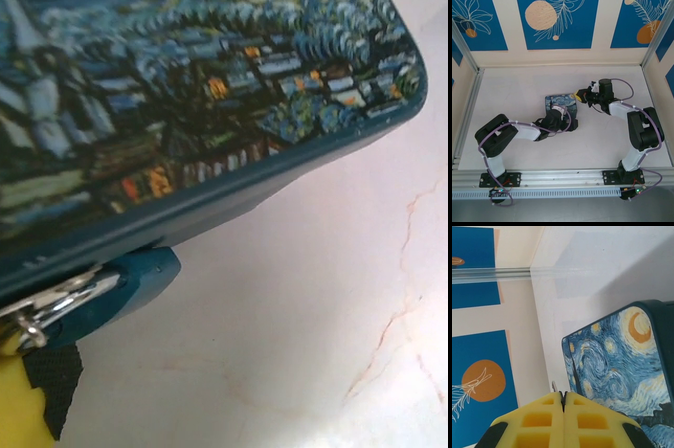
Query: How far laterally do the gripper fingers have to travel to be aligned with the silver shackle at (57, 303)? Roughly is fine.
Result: 3 centimetres left
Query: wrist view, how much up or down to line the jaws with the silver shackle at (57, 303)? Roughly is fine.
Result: 3 centimetres up
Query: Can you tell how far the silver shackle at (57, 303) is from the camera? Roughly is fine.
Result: 6 centimetres
